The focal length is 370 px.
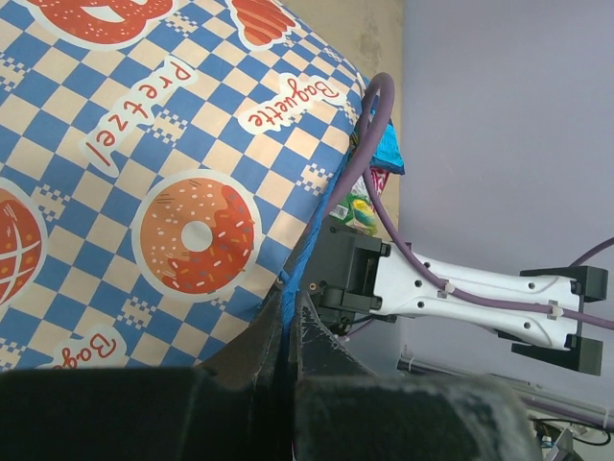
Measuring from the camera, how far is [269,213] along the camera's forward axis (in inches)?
5.80

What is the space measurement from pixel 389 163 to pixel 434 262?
0.361 meters

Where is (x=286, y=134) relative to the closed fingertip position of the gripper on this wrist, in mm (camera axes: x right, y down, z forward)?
(-2, -66, 7)

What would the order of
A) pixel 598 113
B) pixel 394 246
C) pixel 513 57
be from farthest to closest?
pixel 513 57, pixel 598 113, pixel 394 246

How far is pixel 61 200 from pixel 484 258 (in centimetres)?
84.8

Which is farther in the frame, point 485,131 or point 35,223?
point 485,131

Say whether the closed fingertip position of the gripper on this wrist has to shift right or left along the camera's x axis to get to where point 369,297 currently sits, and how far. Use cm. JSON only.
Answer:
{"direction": "right", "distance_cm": 5.7}

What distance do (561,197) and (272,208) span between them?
77.7 cm

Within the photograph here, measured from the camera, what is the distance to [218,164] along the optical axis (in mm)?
145

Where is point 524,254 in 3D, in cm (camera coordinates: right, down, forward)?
(44.7, 4.4, 77.9)

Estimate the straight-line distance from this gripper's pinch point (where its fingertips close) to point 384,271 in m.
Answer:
0.185

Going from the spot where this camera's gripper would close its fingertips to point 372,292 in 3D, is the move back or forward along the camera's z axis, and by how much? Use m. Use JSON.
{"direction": "forward", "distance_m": 0.170}

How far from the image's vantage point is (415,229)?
0.922 meters

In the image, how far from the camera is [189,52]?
0.152 meters

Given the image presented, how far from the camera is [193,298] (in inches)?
5.43

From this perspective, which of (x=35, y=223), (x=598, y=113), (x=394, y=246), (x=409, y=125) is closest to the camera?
(x=35, y=223)

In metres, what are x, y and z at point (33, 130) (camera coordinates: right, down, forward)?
(-0.098, -0.036, 0.130)

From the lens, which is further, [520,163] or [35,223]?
[520,163]

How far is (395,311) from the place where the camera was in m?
0.317

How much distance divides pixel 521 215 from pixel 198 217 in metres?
0.799

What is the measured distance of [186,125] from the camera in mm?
144

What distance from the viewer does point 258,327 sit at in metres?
0.101

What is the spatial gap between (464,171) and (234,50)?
2.569 ft

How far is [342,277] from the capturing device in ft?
1.014

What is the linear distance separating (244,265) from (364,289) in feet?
0.647

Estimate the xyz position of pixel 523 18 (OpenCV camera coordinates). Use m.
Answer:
(0.430, -0.437, 0.749)

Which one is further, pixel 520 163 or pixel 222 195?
pixel 520 163
